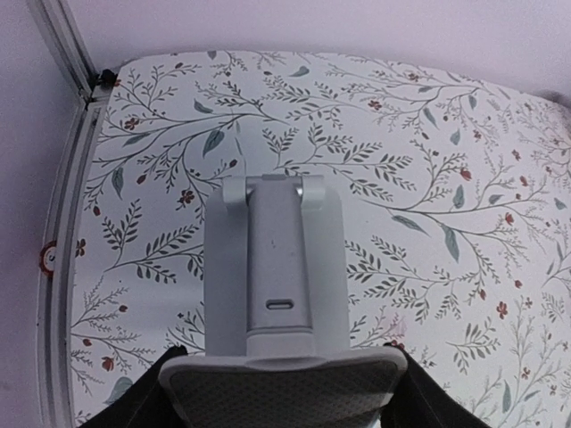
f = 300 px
Out of the surface at (x=354, y=141) and the surface at (x=292, y=252), which is closer in? Answer in a sentence.
Between the surface at (x=354, y=141) and the surface at (x=292, y=252), the one closer to the camera is the surface at (x=292, y=252).
Locate a silver phone stand and estimate the distance from the camera (cm).
(x=272, y=267), 10 centimeters
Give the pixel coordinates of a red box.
This image doesn't seem to have a red box in it.
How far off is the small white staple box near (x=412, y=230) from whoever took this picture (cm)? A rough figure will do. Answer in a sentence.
I can't spot any small white staple box.
